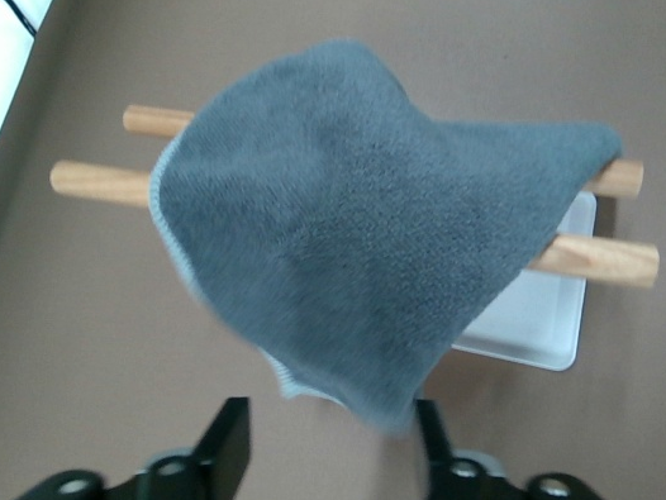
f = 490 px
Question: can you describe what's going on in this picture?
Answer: a blue-grey cloth is draped over two parallel wooden rods above a plain brownish surface. a white tray-like object is partly visible underneath on the right. two black gripper fingers reach in from the bottom edge.

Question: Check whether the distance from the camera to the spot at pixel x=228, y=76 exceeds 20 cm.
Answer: Yep

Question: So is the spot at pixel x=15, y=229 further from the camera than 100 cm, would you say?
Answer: Nope

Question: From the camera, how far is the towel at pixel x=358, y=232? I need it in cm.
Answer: 16 cm

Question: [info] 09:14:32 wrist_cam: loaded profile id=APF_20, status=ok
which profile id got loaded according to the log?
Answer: APF_20

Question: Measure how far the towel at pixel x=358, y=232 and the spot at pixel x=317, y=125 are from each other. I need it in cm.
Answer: 5 cm

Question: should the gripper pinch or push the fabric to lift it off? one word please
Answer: pinch

